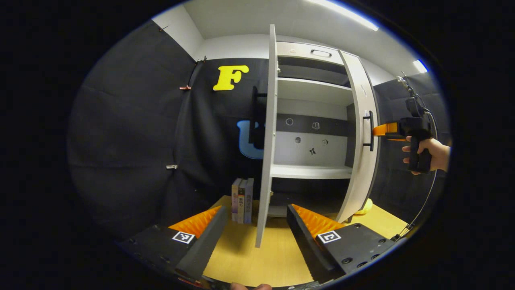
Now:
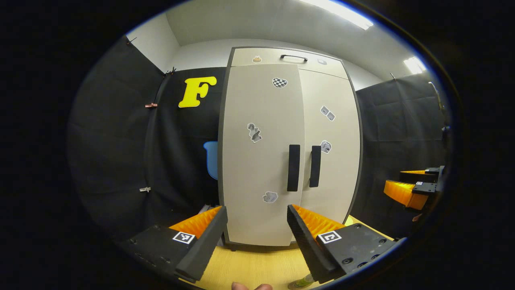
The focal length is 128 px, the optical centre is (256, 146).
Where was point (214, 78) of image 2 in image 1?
[246, 66]
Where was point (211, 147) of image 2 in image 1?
[244, 126]
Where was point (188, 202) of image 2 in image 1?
[215, 182]
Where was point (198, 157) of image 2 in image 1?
[230, 136]
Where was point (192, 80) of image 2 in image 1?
[225, 67]
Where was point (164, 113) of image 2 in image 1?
[198, 96]
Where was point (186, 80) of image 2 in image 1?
[220, 67]
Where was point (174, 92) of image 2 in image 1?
[207, 77]
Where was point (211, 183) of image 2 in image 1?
[241, 161]
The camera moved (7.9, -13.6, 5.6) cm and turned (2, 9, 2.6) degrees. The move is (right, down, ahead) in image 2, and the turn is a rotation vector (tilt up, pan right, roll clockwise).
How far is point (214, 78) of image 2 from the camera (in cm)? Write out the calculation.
Same point in image 1: (246, 66)
Lens distortion: too large to triangulate
Depth by eye ≈ 96.4 cm
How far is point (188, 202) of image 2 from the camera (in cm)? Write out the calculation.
Same point in image 1: (215, 182)
Lens distortion: too large to triangulate
Depth by eye ≈ 84.6 cm
